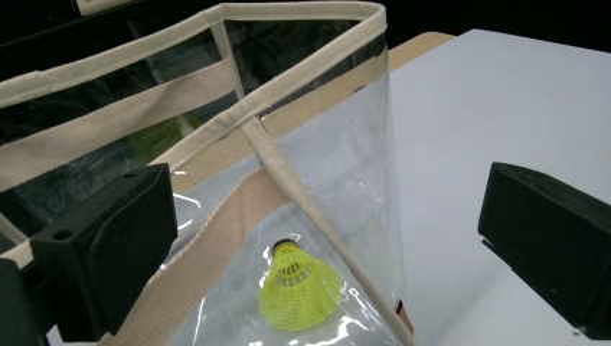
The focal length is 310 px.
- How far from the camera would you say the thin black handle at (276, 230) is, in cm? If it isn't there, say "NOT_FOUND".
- NOT_FOUND
